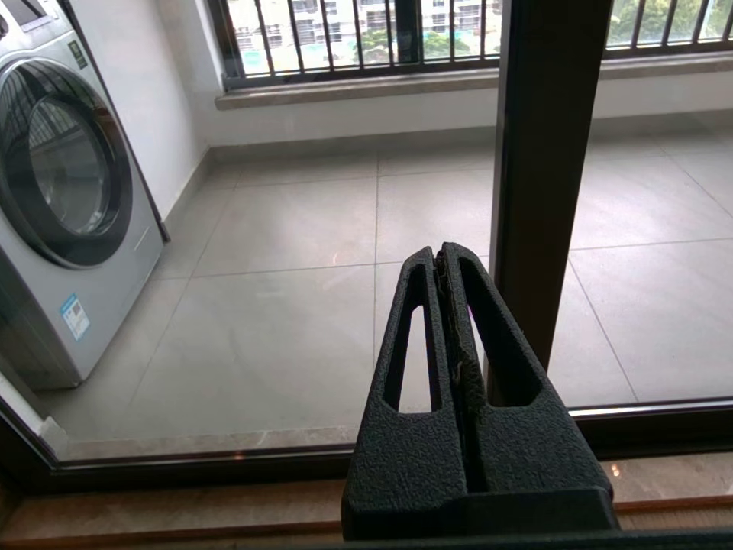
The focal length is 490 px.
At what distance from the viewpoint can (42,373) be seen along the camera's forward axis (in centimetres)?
121.1

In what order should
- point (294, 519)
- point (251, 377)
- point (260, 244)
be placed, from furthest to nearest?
1. point (260, 244)
2. point (251, 377)
3. point (294, 519)

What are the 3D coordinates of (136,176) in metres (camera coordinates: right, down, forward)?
(-0.666, -0.287, 1.456)

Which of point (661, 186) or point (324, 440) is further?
point (661, 186)

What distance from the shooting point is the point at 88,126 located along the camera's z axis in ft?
4.113

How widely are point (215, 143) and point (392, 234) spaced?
918 mm

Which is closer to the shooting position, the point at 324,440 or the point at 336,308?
the point at 324,440

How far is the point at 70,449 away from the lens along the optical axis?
1106 millimetres

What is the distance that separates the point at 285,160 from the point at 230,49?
19.15 inches

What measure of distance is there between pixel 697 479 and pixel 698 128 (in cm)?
157.9

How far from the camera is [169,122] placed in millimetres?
1761

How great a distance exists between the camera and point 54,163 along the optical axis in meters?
1.132

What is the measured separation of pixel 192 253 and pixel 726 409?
150.3 cm

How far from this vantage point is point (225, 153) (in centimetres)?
206.8

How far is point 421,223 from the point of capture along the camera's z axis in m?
1.646

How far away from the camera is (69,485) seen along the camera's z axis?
1.002 metres

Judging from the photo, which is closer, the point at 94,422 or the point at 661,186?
the point at 94,422

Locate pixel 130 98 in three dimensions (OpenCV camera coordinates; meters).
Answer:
(-0.716, -0.537, 1.521)

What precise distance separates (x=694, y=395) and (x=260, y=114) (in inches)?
68.88

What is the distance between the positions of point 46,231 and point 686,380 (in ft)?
4.798

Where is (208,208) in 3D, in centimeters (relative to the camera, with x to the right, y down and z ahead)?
(-57.2, -24.1, 182.0)

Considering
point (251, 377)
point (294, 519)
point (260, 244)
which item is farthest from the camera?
point (260, 244)

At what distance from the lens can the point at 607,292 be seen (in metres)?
1.305
